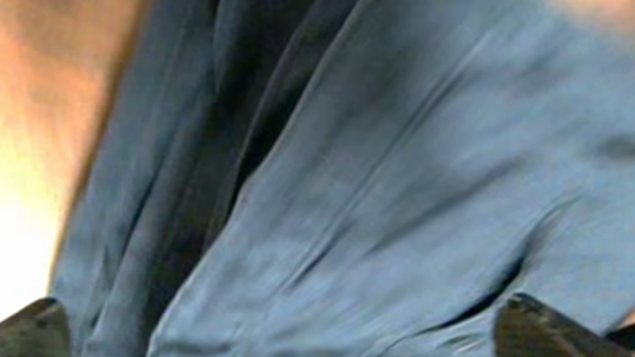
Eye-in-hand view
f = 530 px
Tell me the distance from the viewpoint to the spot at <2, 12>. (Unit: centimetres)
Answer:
The spot at <2, 12> sits about 15.9cm away.
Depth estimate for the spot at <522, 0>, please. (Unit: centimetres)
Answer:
It's about 26.0cm away.
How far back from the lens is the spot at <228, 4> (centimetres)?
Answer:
The spot at <228, 4> sits about 19.3cm away.
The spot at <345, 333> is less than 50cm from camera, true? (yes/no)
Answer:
Yes
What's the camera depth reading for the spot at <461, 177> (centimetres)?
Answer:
The depth is 26.1cm.
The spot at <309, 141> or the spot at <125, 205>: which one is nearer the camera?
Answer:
The closer one is the spot at <125, 205>.
